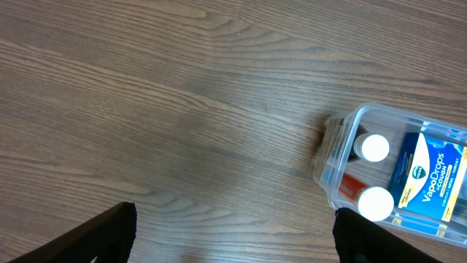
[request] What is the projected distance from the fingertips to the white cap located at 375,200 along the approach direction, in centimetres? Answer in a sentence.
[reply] Counting only the direction the gripper points, the white cap located at 375,200 is ahead of the jaw tips by 10.7 centimetres.
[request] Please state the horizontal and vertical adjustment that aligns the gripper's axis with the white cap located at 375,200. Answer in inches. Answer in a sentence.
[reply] To line the gripper up with the white cap located at 375,200 in its own frame, it should move 5.5 inches right and 3.5 inches down.
